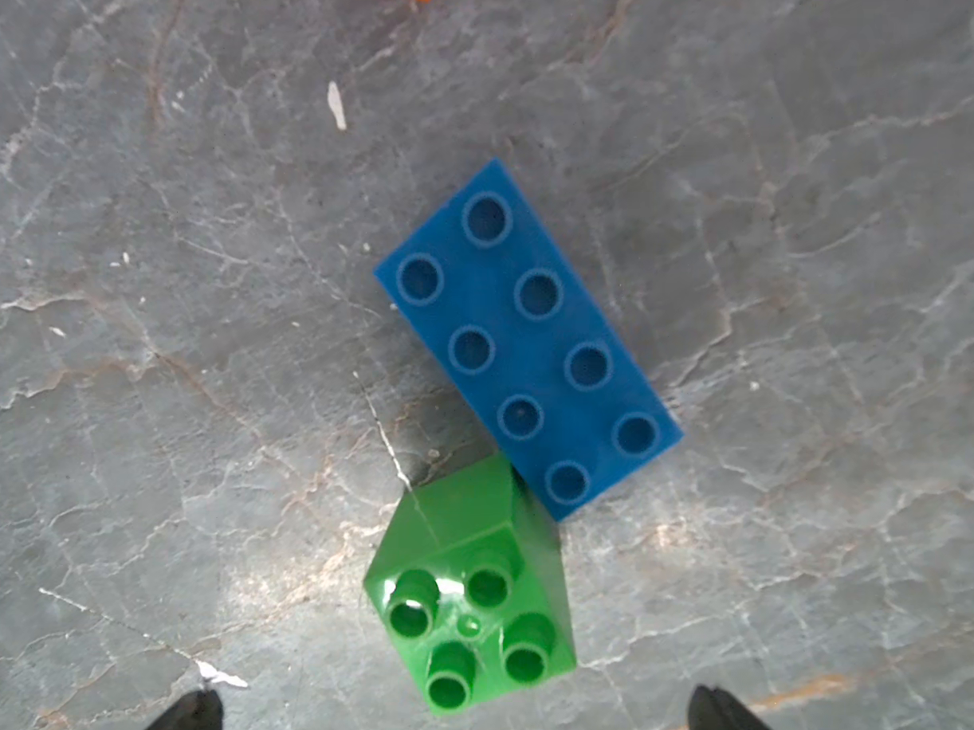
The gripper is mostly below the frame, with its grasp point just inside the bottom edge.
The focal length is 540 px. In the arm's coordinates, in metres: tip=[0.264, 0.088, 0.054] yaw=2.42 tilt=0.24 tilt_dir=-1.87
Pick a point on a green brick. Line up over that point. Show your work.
Green brick: pixel (475, 591)
Where the gripper would land: (467, 681)
Error right in the picture ≈ 0.001 m
Error up in the picture ≈ 0.018 m
Picture right, in the arm's axes = (cos(yaw), sin(yaw)) = (cos(2.42), sin(2.42)) = (-0.751, 0.661)
Picture up, in the arm's axes = (-sin(yaw), cos(yaw)) = (-0.661, -0.751)
Move = error right × picture right + error up × picture up = 0.001 × (-0.751, 0.661) + 0.018 × (-0.661, -0.751) = (-0.013, -0.013) m
Target = tip + move = (0.264, 0.088) + (-0.013, -0.013) = (0.251, 0.075) m
Length of the move = √((-0.013)² + (-0.013)²) = 0.018 m
Lined up before moving (within 0.02 m)? 0.018 < 0.02, so yes
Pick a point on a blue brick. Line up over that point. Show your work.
Blue brick: pixel (525, 335)
Where the gripper would land: (467, 681)
Error right in the picture ≈ 0.010 m
Error up in the picture ≈ 0.060 m
Picture right, in the arm's axes = (cos(yaw), sin(yaw)) = (cos(2.42), sin(2.42)) = (-0.751, 0.661)
Picture up, in the arm's axes = (-sin(yaw), cos(yaw)) = (-0.661, -0.751)
Move = error right × picture right + error up × picture up = 0.010 × (-0.751, 0.661) + 0.060 × (-0.661, -0.751) = (-0.047, -0.038) m
Target = tip + move = (0.264, 0.088) + (-0.047, -0.038) = (0.217, 0.050) m
Length of the move = √((-0.047)² + (-0.038)²) = 0.060 m
Lined up before moving (within 0.02 m)? 0.060 ≥ 0.02, so no
